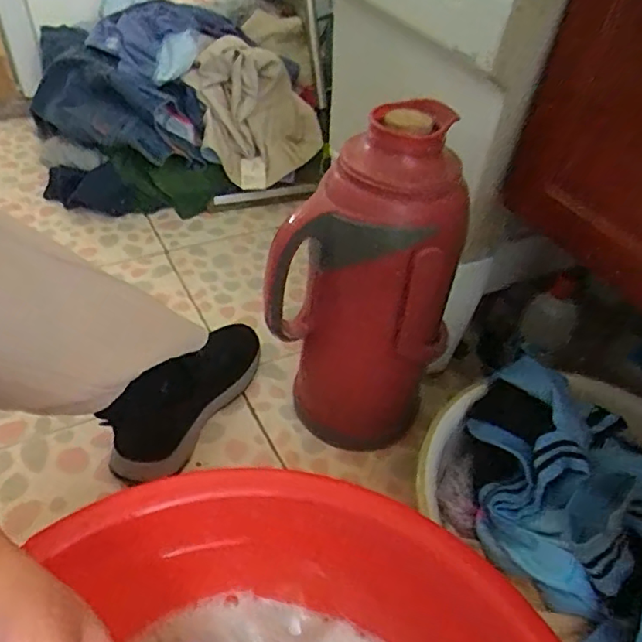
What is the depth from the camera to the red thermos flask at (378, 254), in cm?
56.6
